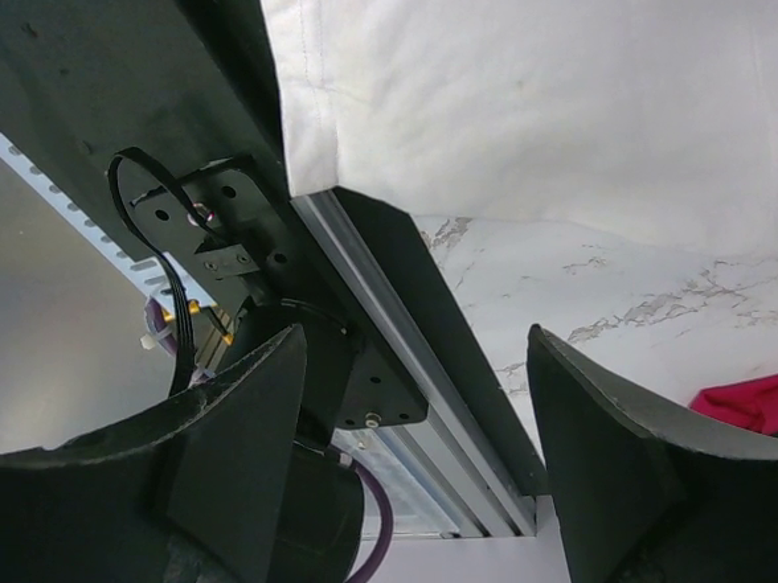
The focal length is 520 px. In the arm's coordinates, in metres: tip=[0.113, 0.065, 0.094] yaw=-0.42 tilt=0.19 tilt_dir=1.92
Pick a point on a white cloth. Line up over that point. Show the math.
White cloth: pixel (642, 97)
Going straight down, the gripper lands at: (443, 178)
Error right in the image: about 0.070 m
Error up in the image: about 0.040 m
Image right, in the arm's axes = (cos(yaw), sin(yaw)) = (cos(-0.42), sin(-0.42)) = (0.913, -0.408)
Image up, in the arm's axes = (-sin(yaw), cos(yaw)) = (0.408, 0.913)
Move = error right * image right + error up * image up = 0.070 * (0.913, -0.408) + 0.040 * (0.408, 0.913) = (0.080, 0.008) m
New position = tip + move = (0.113, 0.065) + (0.080, 0.008) = (0.193, 0.073) m
Length of the move = sqrt(0.080^2 + 0.008^2) = 0.080 m
Lined up to begin with (within 0.02 m)? 0.080 >= 0.02, so no
